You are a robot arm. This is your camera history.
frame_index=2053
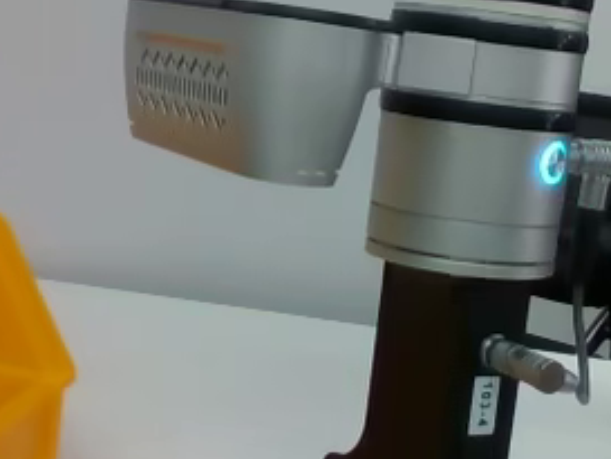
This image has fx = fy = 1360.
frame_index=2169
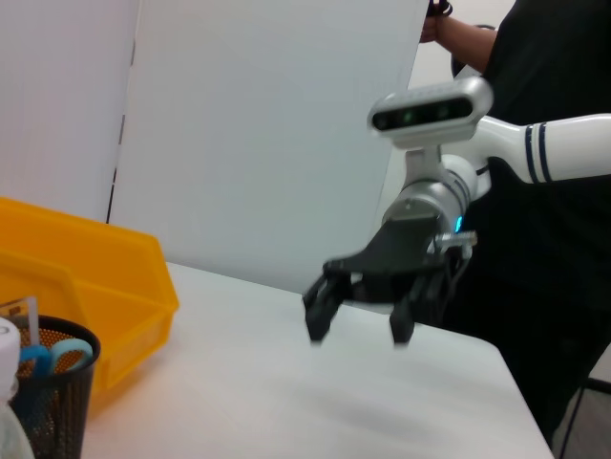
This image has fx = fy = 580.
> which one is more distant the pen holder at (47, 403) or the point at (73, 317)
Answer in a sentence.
It would be the point at (73, 317).
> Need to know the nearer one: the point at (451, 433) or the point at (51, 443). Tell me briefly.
Looks like the point at (51, 443).
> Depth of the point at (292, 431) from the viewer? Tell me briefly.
Depth: 49.3 cm.
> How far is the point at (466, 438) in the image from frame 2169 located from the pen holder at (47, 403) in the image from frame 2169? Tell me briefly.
Best guess: 38.9 cm.
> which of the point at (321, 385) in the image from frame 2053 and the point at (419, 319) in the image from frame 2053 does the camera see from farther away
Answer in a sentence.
The more distant is the point at (321, 385) in the image from frame 2053.
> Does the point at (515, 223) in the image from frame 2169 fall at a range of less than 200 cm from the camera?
Yes.
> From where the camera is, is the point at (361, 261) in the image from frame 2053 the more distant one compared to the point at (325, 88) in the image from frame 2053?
Yes.
